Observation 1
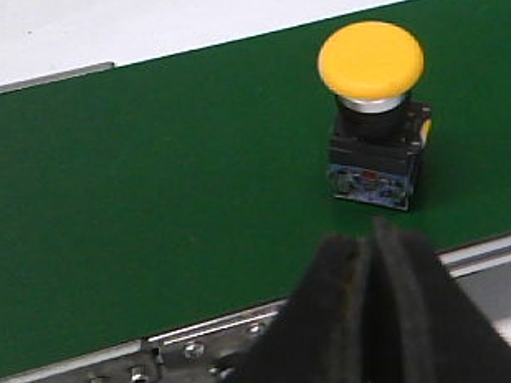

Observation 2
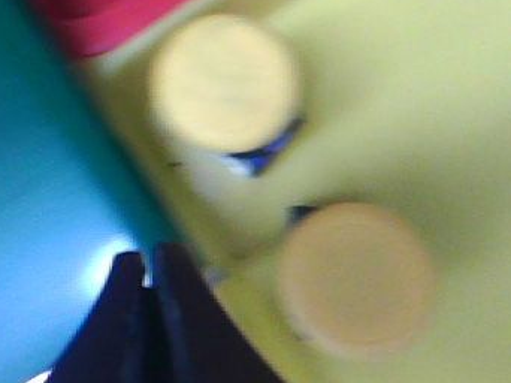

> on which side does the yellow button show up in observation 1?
right
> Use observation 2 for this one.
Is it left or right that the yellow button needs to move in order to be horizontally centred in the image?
left
